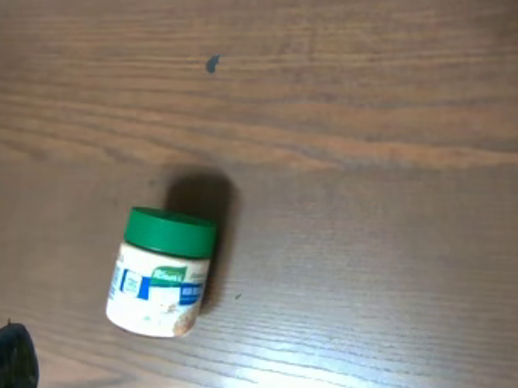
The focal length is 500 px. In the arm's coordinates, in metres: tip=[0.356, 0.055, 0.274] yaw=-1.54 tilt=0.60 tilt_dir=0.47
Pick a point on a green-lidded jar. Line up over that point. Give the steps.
Green-lidded jar: pixel (169, 238)
Spot straight below the gripper: (388, 270)
Offset right in the picture ≈ -0.145 m
Offset up in the picture ≈ 0.021 m
Picture right, in the arm's axes = (cos(yaw), sin(yaw)) = (cos(-1.54), sin(-1.54)) = (0.031, -1.000)
Picture up, in the arm's axes = (-sin(yaw), cos(yaw)) = (1.000, 0.031)
Move = offset right · picture right + offset up · picture up = -0.145 · (0.031, -1.000) + 0.021 · (1.000, 0.031) = (0.017, 0.146) m
Goal = tip + move = (0.356, 0.055) + (0.017, 0.146) = (0.373, 0.201) m
Length of the move = √(0.017² + 0.146²) = 0.147 m
Lined up before moving (within 0.02 m)? 0.147 ≥ 0.02, so no
